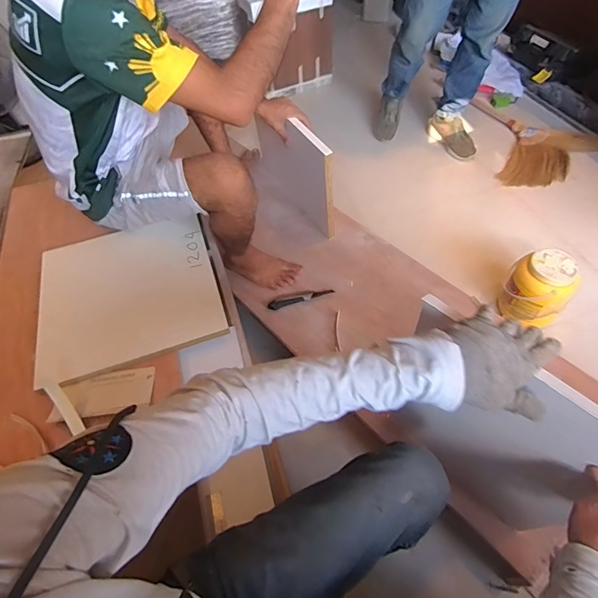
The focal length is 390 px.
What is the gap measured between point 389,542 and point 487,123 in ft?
6.09

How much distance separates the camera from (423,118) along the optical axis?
6.958ft

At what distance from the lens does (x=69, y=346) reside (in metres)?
0.82

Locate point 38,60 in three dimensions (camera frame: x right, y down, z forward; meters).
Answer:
(-0.465, -0.426, 0.690)

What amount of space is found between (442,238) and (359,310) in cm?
51.6

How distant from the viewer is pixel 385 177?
1.63 m

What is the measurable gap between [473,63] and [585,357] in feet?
3.67

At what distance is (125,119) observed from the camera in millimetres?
823

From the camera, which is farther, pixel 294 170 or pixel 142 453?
pixel 294 170

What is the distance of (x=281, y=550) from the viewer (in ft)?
1.53

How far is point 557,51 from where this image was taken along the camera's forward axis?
1787 millimetres

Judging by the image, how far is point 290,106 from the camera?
3.642 feet

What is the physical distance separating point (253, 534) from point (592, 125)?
2061 millimetres

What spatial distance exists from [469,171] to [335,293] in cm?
92.8

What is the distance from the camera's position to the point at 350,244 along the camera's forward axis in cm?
127.0

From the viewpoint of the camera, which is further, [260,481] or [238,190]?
[238,190]

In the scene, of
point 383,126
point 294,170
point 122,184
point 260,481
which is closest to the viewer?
point 260,481

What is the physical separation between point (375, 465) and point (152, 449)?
1.161 ft

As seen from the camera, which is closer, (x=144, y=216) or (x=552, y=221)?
(x=144, y=216)

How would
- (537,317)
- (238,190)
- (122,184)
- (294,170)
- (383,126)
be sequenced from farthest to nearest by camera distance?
(383,126) → (294,170) → (537,317) → (122,184) → (238,190)

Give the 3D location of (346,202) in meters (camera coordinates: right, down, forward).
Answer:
(0.196, -0.393, 1.581)

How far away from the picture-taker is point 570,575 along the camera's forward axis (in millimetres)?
394

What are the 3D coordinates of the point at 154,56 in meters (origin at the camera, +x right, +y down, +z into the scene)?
(-0.244, -0.407, 0.650)
